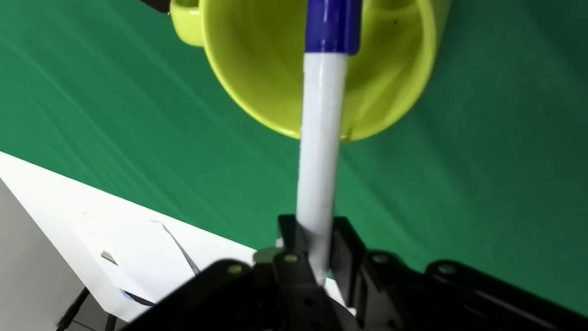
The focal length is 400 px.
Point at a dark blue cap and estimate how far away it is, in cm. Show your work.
Position in the image: (332, 31)
Edge pixels: (306, 24), (360, 27)
Span in pixels = √((360 − 306)² + (27 − 24)²) = 54 px
Real span ≈ 1.8 cm
Distance from the camera = focal length × real span / span in pixels = 400 × 1.8 / 54 = 13.3 cm
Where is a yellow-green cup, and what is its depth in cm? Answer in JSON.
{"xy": [248, 31], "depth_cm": 20.0}
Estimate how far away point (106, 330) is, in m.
1.30
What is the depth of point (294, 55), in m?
0.23
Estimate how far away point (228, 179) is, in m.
0.39
